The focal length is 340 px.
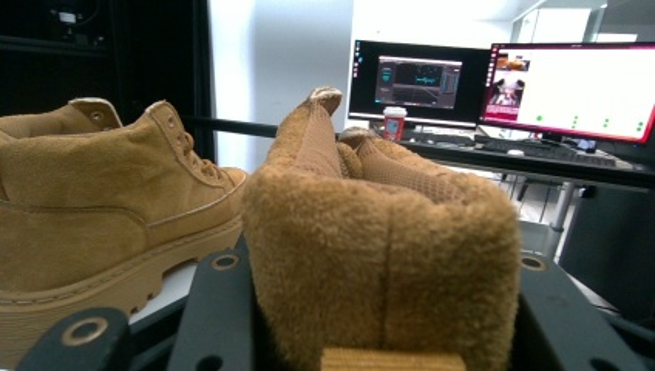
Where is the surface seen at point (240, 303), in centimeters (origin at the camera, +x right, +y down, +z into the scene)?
(-1.8, 2.4, 6.8)

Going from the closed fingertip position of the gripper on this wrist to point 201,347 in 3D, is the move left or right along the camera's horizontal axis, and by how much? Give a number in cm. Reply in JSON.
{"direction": "left", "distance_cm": 3.1}

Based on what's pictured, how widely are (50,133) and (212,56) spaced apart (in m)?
1.70

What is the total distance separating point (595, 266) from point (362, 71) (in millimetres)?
1385

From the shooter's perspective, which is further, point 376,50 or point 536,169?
point 376,50

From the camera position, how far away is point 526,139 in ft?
4.92

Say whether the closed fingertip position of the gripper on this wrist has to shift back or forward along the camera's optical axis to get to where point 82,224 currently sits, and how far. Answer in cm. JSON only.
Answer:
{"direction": "forward", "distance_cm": 8.5}

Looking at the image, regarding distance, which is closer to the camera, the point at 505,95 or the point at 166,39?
the point at 166,39

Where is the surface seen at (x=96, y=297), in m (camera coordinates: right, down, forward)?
(-0.144, 0.071, 0.209)

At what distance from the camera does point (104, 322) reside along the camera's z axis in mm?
62

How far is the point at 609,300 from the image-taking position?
140.1 centimetres

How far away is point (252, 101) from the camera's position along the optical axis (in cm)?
176.7

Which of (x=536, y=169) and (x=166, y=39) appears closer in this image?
(x=536, y=169)

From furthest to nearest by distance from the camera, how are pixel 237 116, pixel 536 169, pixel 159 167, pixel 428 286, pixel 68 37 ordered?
pixel 237 116
pixel 68 37
pixel 536 169
pixel 159 167
pixel 428 286

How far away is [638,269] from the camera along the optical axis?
1.27 m

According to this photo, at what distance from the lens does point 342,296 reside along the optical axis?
0.188 ft

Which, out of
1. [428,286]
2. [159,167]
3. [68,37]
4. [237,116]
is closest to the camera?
[428,286]

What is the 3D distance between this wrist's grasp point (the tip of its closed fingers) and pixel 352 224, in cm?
5.6

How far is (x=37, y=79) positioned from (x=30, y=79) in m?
0.03

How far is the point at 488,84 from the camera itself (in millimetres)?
1521

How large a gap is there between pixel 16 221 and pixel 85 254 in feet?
0.12

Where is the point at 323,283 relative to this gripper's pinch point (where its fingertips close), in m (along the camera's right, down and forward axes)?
(-0.009, 0.010, -0.054)

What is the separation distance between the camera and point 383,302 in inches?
2.20

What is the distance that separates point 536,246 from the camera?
5.142ft

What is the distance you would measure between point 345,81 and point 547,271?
1634mm

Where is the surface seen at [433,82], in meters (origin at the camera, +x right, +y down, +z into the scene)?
(0.496, -0.477, 1.562)
